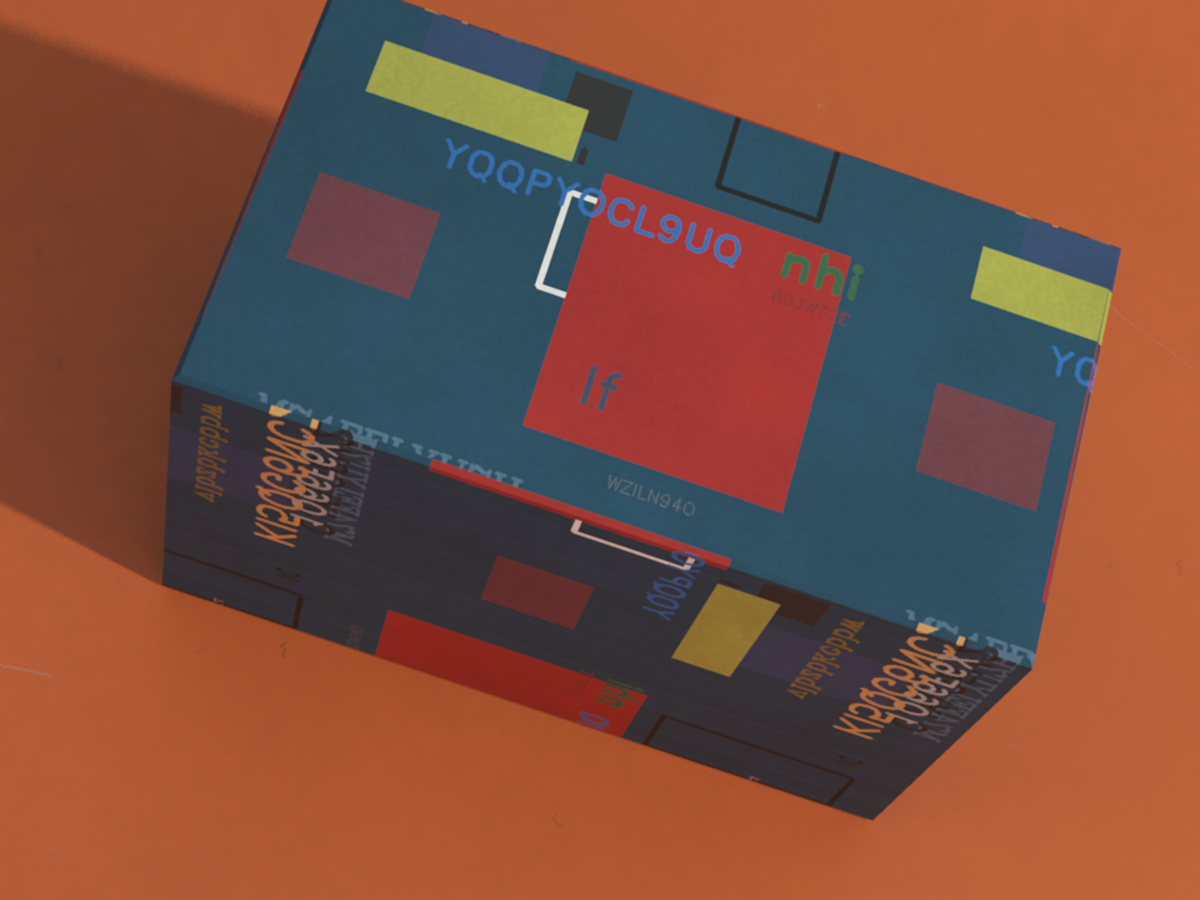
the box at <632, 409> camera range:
320 millimeters
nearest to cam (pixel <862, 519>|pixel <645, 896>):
pixel <862, 519>
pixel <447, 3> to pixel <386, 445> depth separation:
121 millimeters
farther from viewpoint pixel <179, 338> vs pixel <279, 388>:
pixel <179, 338>
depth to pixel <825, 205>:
339 millimeters
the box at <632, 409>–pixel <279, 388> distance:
47 millimeters
